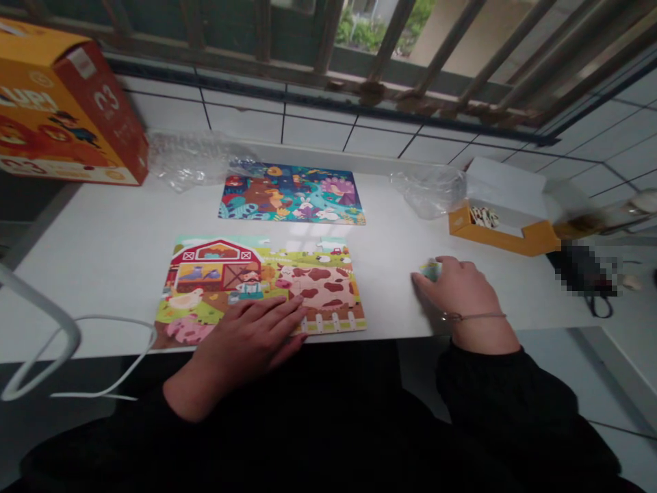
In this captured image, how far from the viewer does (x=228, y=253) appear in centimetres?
37.1

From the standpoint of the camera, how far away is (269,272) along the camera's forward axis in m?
0.37

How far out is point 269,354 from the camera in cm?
26.5

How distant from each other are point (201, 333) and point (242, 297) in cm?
8.1

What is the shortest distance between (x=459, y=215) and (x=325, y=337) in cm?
46.4

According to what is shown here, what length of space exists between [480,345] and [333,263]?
25.2cm

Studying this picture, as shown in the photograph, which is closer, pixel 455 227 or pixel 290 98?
pixel 290 98

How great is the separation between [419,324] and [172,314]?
0.39 meters

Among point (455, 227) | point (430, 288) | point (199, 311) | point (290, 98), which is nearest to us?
point (199, 311)

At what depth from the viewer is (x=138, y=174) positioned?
39.4cm

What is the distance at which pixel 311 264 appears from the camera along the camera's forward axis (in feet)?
1.31

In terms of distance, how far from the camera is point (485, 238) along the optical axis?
1.737 ft

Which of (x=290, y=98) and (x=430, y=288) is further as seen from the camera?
(x=290, y=98)

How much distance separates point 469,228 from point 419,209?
0.408 feet

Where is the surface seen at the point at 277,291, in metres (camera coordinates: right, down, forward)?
(-0.085, 0.098, 0.354)

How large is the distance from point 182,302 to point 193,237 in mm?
145

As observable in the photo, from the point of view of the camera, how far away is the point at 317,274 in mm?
390

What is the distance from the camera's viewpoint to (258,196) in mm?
463

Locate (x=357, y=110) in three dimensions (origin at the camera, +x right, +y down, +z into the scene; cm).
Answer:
(5.7, -36.0, 44.4)

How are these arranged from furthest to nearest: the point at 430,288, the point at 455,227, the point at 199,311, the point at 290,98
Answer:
the point at 455,227 > the point at 290,98 > the point at 430,288 > the point at 199,311

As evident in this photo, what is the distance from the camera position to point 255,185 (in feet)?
1.57

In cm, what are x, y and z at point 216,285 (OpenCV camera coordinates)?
(-17.7, 8.3, 33.4)
